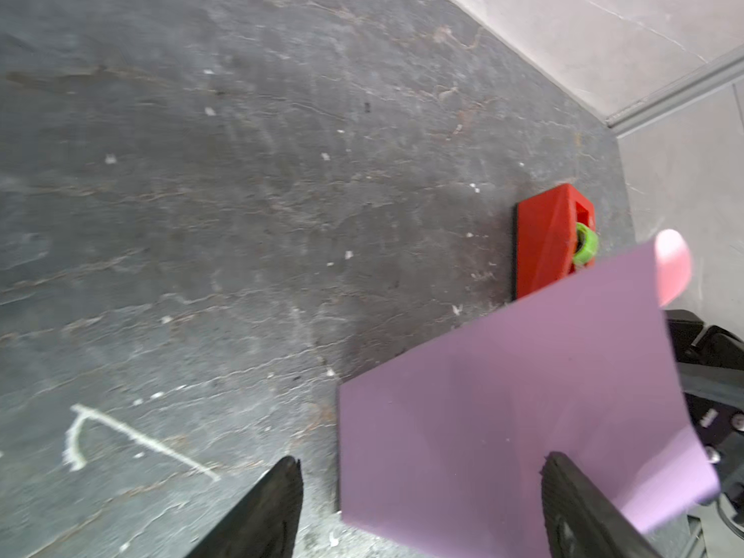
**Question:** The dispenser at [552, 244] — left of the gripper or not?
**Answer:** No

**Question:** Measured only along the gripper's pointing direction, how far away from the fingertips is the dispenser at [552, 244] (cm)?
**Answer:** 25.9 cm

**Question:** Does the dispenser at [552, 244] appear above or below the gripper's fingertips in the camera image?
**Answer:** Above

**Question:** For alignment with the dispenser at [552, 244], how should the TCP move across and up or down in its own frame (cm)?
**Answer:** Right 13.6 cm, down 3.0 cm

